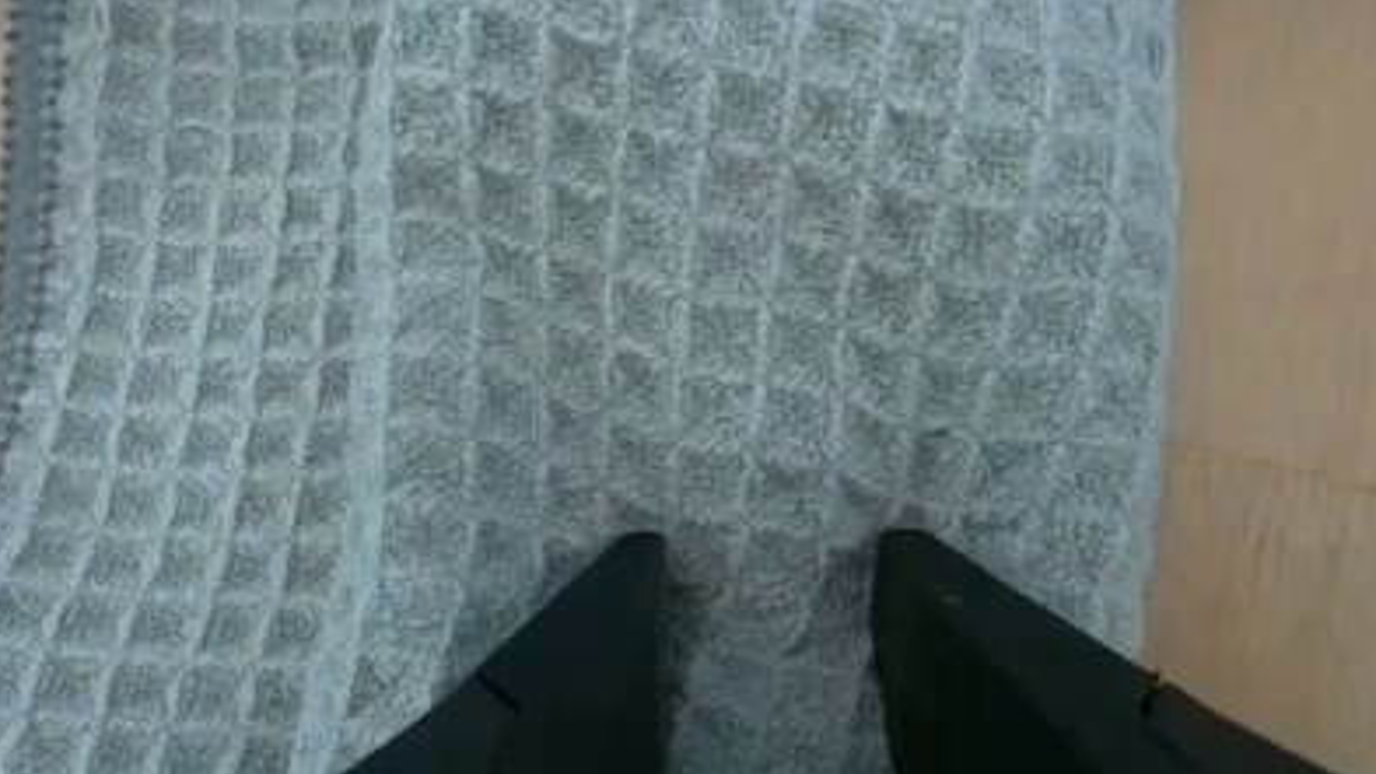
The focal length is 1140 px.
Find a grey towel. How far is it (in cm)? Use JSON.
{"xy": [582, 225], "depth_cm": 10.4}
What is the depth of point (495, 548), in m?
0.10
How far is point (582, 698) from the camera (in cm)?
7.3
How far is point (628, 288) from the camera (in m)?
0.10
